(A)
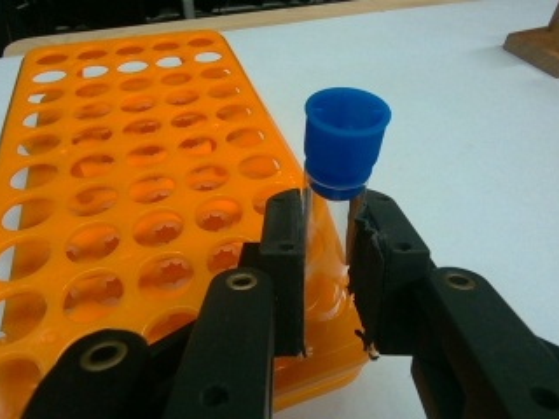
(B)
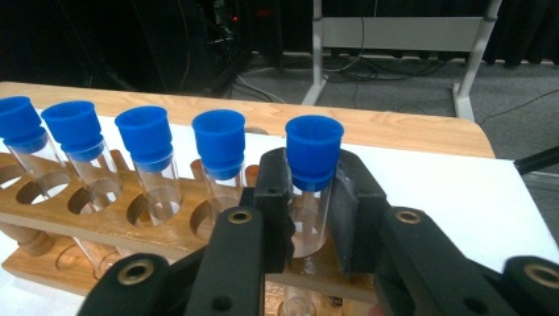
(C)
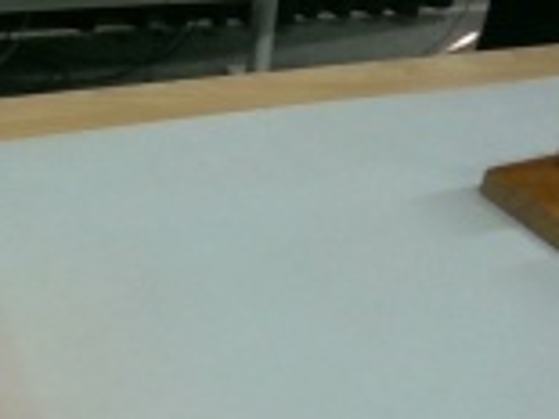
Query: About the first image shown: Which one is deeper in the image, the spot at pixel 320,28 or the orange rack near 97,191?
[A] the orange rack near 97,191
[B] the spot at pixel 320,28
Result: B
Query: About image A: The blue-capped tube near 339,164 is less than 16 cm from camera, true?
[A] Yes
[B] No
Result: A
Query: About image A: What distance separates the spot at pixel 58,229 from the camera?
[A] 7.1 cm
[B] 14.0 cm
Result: B
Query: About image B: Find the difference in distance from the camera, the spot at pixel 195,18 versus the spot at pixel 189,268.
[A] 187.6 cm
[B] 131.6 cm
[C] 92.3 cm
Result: B
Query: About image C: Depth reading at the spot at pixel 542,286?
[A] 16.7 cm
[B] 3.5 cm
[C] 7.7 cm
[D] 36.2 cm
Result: D
